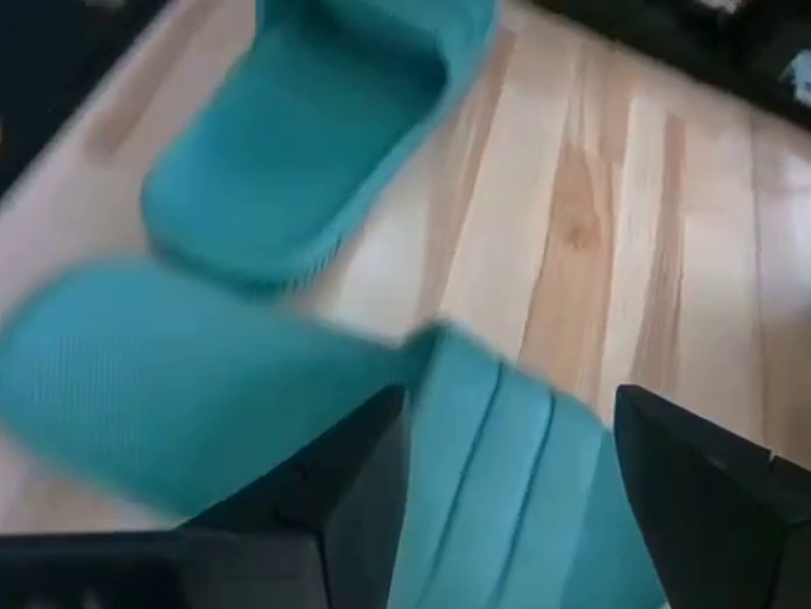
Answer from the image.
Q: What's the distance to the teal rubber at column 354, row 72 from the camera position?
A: About 292 mm.
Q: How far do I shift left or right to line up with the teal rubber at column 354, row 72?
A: Left 72 mm.
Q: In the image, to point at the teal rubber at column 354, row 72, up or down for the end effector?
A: Up.
